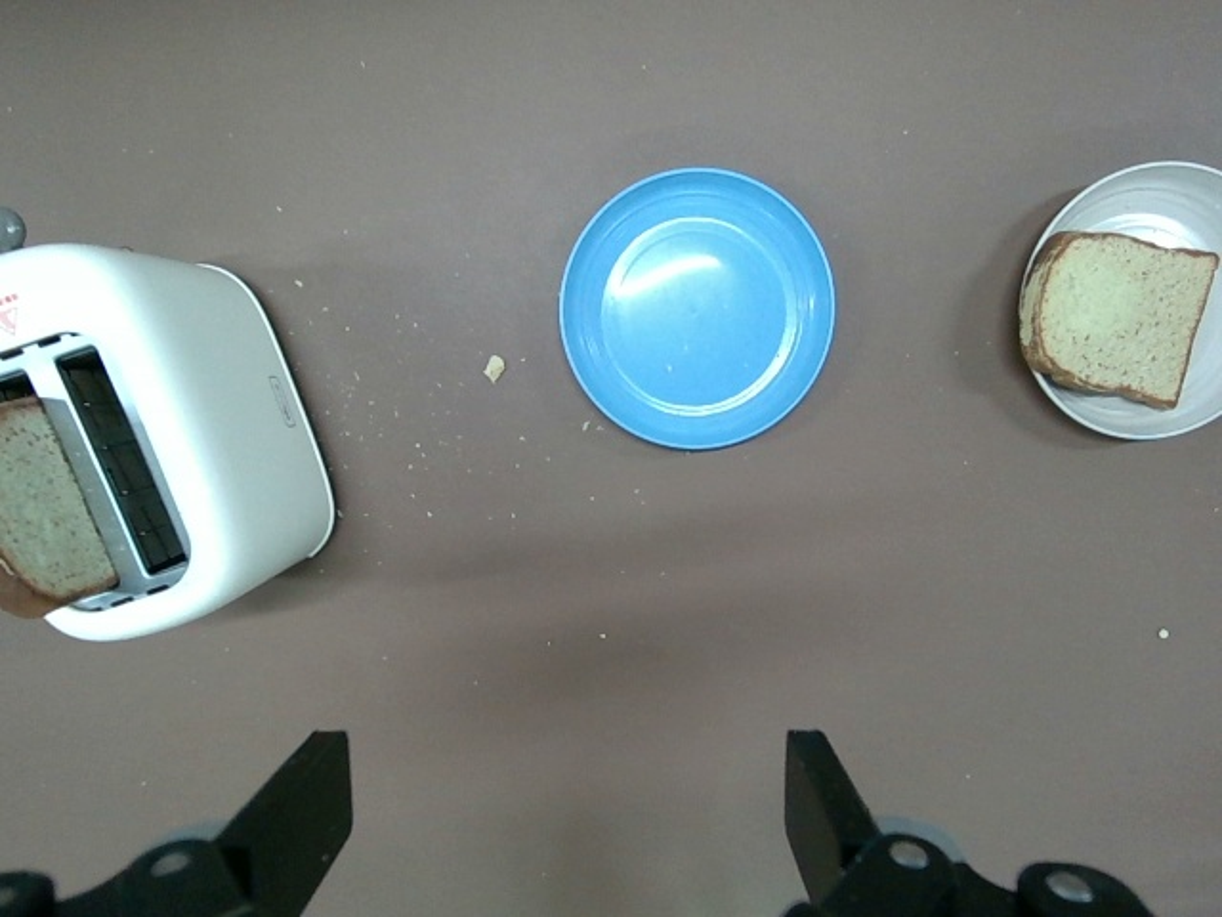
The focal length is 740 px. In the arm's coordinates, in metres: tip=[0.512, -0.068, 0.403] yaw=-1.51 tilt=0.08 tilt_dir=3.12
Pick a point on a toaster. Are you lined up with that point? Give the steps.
Toaster: pixel (149, 358)
Spot straight below the gripper: (607, 458)
Offset right in the image ≈ -0.245 m
Offset up in the image ≈ 0.085 m
Image right, in the arm's axes = (cos(yaw), sin(yaw)) = (cos(-1.51), sin(-1.51)) = (0.061, -0.998)
Image up, in the arm's axes = (-sin(yaw), cos(yaw)) = (0.998, 0.061)
Move = offset right * image right + offset up * image up = -0.245 * (0.061, -0.998) + 0.085 * (0.998, 0.061) = (0.070, 0.250) m
Target = tip + move = (0.512, -0.068) + (0.070, 0.250) = (0.582, 0.182) m
Length of the move = sqrt(0.070^2 + 0.250^2) = 0.260 m
Lined up (within 0.02 m)? 0.260 >= 0.02, so no
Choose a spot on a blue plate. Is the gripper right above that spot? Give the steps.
Blue plate: pixel (697, 297)
Spot straight below the gripper: (607, 458)
Offset right in the image ≈ 0.069 m
Offset up in the image ≈ 0.119 m
Image right, in the arm's axes = (cos(yaw), sin(yaw)) = (cos(-1.51), sin(-1.51)) = (0.061, -0.998)
Image up, in the arm's axes = (-sin(yaw), cos(yaw)) = (0.998, 0.061)
Move = offset right * image right + offset up * image up = 0.069 * (0.061, -0.998) + 0.119 * (0.998, 0.061) = (0.123, -0.062) m
Target = tip + move = (0.512, -0.068) + (0.123, -0.062) = (0.635, -0.130) m
Length of the move = sqrt(0.123^2 + (-0.062)^2) = 0.138 m
Lined up (within 0.02 m)? 0.138 >= 0.02, so no
